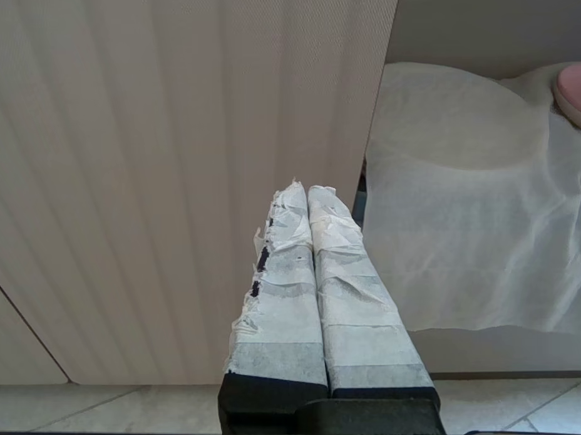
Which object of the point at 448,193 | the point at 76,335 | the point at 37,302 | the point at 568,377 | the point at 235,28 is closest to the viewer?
the point at 235,28

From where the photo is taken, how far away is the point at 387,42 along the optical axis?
299 mm

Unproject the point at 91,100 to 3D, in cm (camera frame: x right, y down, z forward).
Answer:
(-15.5, -9.2, 31.7)

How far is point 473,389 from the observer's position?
0.773 metres

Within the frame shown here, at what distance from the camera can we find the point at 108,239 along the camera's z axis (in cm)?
42.8

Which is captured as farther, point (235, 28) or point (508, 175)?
point (508, 175)

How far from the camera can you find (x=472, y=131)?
512mm

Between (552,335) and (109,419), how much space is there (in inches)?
29.15

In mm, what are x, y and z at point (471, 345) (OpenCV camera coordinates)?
(296, 209, 681)

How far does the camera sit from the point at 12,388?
2.354 ft

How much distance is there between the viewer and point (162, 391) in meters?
0.725

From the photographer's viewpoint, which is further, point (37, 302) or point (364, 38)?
point (37, 302)

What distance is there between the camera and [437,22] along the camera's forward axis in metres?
0.654

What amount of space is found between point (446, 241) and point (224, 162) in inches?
10.98

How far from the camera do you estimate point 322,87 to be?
0.322m

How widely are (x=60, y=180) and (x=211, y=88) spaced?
17.4 cm

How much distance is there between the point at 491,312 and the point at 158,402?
1.852 ft

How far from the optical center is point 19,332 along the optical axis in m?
0.556

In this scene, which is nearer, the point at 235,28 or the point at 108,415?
the point at 235,28

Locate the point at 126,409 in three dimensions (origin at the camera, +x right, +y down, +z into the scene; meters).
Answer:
(-0.286, 0.336, 0.705)

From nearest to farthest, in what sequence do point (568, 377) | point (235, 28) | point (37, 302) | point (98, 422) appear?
point (235, 28), point (37, 302), point (98, 422), point (568, 377)

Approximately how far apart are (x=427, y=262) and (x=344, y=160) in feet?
0.679

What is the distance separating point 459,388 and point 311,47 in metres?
0.710
